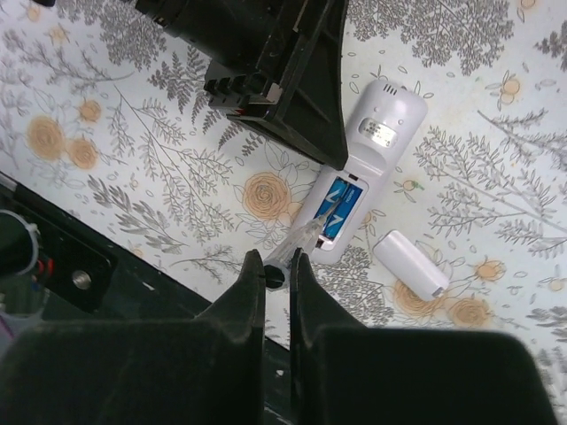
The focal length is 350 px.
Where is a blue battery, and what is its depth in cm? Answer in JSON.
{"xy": [337, 219], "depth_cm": 25.9}
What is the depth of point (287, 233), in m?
0.291
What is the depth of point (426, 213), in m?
0.265
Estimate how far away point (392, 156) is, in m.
0.244
